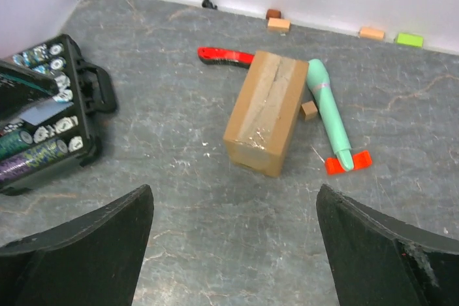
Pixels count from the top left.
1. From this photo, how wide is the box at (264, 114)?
approx. 10.2 cm
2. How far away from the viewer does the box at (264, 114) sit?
approx. 44.2 cm
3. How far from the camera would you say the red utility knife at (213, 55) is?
approx. 62.5 cm
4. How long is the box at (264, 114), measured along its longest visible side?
approx. 19.7 cm
